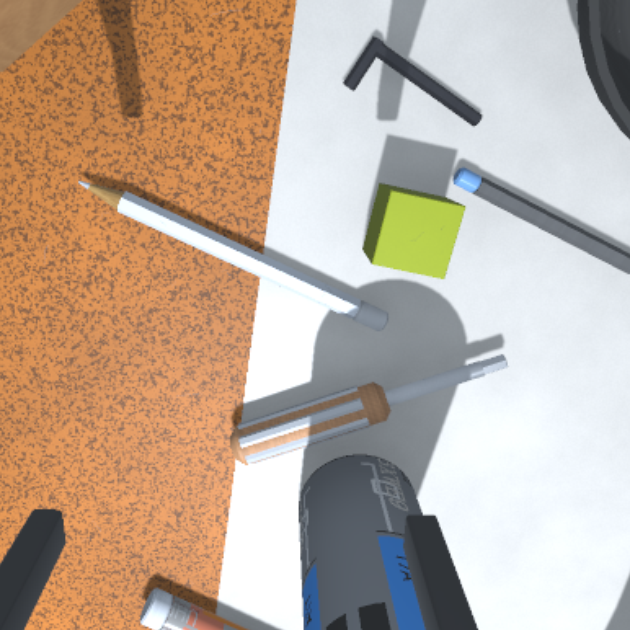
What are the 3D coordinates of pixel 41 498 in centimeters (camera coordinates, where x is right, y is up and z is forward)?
(-12.6, -8.4, 27.1)

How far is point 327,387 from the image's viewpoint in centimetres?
26.1

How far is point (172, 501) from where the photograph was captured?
27.4 centimetres

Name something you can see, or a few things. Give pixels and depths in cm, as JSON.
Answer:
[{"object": "can", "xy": [364, 614], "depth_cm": 18.5}, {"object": "screwdriver", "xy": [340, 413], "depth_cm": 24.6}, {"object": "hex key", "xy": [412, 75], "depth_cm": 21.9}, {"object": "cube", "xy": [412, 230], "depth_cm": 21.4}, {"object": "pencil", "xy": [242, 257], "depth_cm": 23.3}]

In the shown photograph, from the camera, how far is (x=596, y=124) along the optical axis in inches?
9.18

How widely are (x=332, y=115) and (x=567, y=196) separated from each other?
9.8cm

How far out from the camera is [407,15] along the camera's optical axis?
0.712ft

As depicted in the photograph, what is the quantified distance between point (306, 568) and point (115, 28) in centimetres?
21.1

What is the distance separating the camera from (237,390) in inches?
10.20

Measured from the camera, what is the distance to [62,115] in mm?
220

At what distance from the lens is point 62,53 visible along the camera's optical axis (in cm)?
21.3

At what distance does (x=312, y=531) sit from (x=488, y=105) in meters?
0.177

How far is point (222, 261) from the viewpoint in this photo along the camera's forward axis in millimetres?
241

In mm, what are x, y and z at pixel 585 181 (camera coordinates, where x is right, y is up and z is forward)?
(105, 52, 240)
